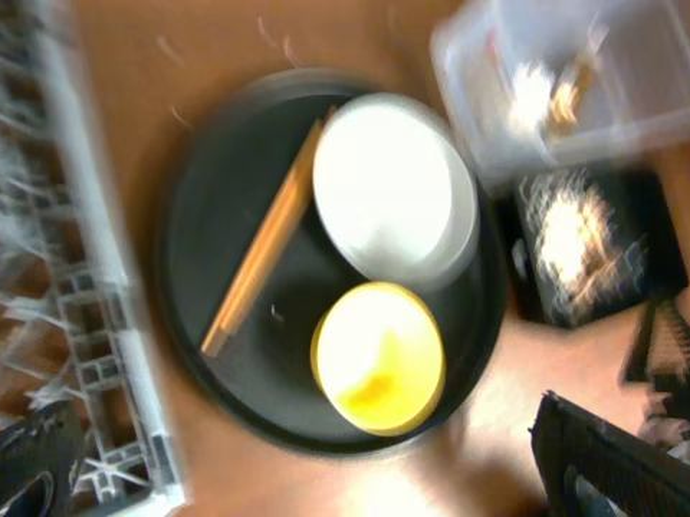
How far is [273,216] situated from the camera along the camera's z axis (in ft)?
1.402

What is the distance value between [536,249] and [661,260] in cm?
22.2

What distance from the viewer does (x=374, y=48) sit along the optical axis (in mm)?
516

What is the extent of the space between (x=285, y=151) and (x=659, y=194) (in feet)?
1.709

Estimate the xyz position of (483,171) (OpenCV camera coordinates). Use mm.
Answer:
(157, -99, 543)

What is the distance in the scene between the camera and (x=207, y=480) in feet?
1.195

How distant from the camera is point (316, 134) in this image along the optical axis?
0.461 meters

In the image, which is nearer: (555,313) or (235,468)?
(235,468)

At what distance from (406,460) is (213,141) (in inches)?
13.62

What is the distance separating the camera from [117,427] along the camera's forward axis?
33.9cm

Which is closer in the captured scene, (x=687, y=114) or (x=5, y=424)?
(x=5, y=424)

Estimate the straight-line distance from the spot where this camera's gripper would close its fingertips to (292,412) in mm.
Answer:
327

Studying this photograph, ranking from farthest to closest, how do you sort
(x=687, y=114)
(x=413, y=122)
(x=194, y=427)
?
(x=687, y=114) > (x=413, y=122) > (x=194, y=427)

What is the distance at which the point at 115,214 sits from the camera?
14.49 inches

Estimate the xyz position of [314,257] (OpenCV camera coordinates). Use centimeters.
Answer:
(-3.0, -0.1, 44.0)

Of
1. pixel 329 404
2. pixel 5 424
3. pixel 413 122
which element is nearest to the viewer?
pixel 5 424

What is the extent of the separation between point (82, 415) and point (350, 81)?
0.383m

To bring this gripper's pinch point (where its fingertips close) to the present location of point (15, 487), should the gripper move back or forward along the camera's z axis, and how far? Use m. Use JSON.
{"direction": "back", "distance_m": 0.024}

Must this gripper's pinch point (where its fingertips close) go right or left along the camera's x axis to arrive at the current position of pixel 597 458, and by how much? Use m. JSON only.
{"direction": "right", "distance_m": 0.048}

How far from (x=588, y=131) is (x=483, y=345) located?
1.145ft

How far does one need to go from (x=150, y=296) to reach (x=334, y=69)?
29.7cm

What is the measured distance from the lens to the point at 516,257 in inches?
20.66

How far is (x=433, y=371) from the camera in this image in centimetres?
44.2

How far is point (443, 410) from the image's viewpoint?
0.463m

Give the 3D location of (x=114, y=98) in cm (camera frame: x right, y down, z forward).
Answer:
(-19.6, -13.6, 38.2)

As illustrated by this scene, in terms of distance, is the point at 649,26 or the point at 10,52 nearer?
the point at 10,52

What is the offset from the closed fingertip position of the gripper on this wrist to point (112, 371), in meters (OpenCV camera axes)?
(-0.171, 0.053, 0.251)
